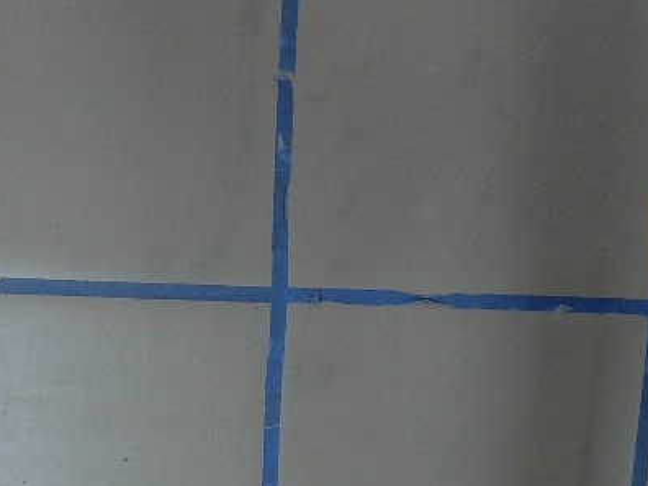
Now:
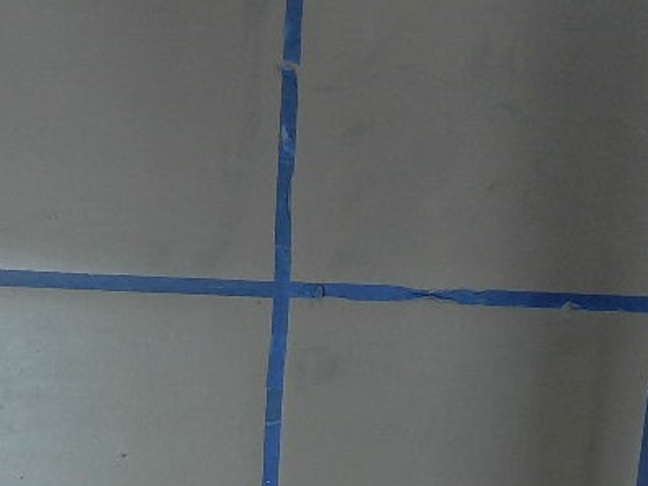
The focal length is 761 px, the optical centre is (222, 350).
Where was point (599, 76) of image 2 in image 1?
[589, 83]
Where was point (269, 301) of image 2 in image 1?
[267, 307]
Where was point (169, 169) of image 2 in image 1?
[167, 177]
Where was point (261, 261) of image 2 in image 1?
[258, 267]
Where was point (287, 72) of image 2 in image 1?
[282, 82]
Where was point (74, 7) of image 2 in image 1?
[73, 20]
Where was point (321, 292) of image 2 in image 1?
[318, 297]
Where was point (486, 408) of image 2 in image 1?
[482, 410]
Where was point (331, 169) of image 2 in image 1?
[327, 176]
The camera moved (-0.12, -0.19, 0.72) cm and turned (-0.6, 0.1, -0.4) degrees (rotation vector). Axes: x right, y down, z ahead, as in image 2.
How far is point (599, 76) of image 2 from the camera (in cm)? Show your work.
In image 1: (589, 83)
Lens distortion: small
With the camera's turn undone = (589, 83) rotated by (0.6, -0.1, 0.4) degrees = (591, 77)
Shift in x = 591 - 599 = -8 px, too small to triangulate
Estimated depth ≈ 45.1 cm
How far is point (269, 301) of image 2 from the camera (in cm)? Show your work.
In image 1: (267, 307)
Lens distortion: small
With the camera's turn undone = (267, 307) rotated by (0.6, -0.1, 0.4) degrees = (266, 299)
Shift in x = 266 - 269 = -3 px, too small to triangulate
Estimated depth ≈ 47.1 cm
